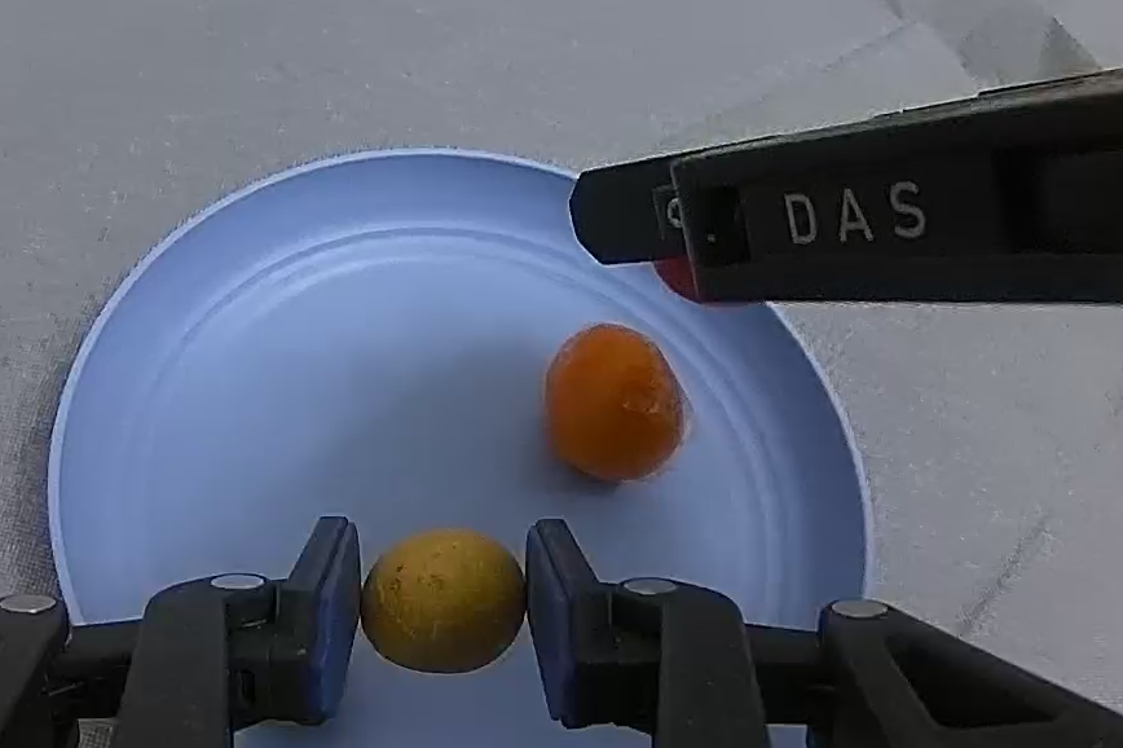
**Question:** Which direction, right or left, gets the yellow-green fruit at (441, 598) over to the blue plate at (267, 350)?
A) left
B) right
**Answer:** A

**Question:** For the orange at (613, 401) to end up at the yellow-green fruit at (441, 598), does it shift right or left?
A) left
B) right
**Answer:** A

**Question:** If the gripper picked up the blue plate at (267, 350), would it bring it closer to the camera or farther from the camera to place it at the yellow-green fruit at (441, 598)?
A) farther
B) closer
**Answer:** B

